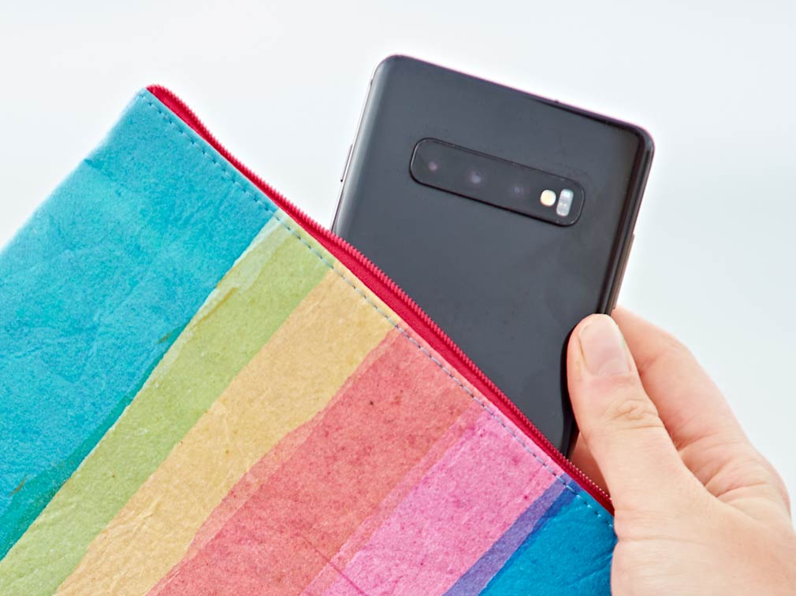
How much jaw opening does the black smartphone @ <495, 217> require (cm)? ~7.4 centimetres
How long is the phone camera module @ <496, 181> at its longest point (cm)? ~4.5 centimetres
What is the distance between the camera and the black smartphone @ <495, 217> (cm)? ~56.1 centimetres
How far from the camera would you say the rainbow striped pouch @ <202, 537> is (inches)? ~20.3 inches
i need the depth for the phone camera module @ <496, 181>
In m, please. ~0.562 metres
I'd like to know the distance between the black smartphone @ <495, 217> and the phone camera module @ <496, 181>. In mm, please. ~9 millimetres
